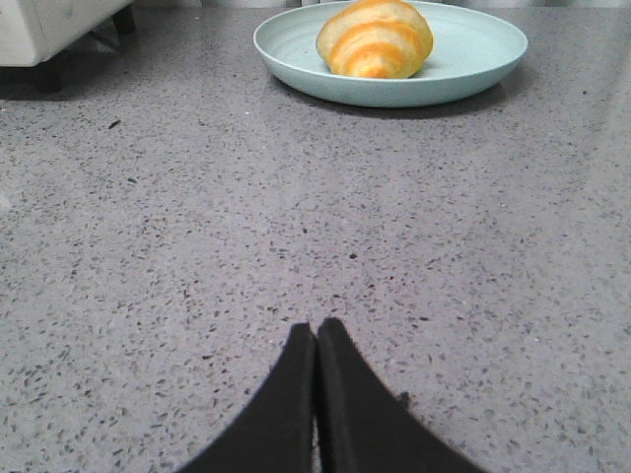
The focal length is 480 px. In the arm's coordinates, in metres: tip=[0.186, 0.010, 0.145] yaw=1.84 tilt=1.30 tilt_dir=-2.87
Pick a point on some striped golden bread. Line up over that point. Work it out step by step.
Striped golden bread: pixel (375, 37)
Going straight down, the gripper lands at: (326, 449)
Error right in the picture ≈ 0.043 m
Error up in the picture ≈ 0.259 m
Picture right, in the arm's axes = (cos(yaw), sin(yaw)) = (cos(1.84), sin(1.84)) = (-0.266, 0.964)
Picture up, in the arm's axes = (-sin(yaw), cos(yaw)) = (-0.964, -0.266)
Move = error right × picture right + error up × picture up = 0.043 × (-0.266, 0.964) + 0.259 × (-0.964, -0.266) = (-0.261, -0.027) m
Target = tip + move = (0.186, 0.010) + (-0.261, -0.027) = (-0.075, -0.017) m
Distance to move = √((-0.261)² + (-0.027)²) = 0.262 m
Lined up to begin with (within 0.02 m)? 0.262 ≥ 0.02, so no
